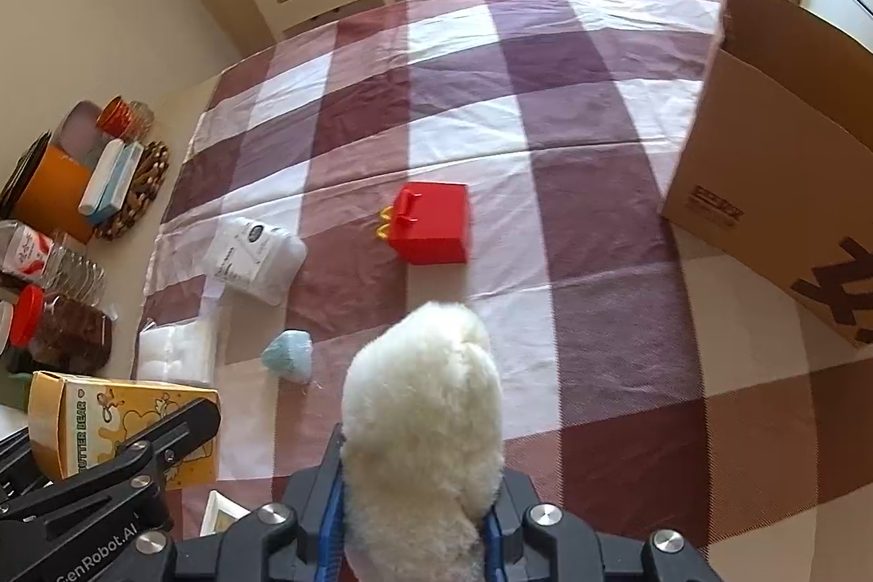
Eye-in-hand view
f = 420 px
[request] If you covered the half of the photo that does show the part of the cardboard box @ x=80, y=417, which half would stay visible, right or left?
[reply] Right.
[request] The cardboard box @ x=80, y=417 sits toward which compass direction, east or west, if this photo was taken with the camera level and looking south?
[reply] East.
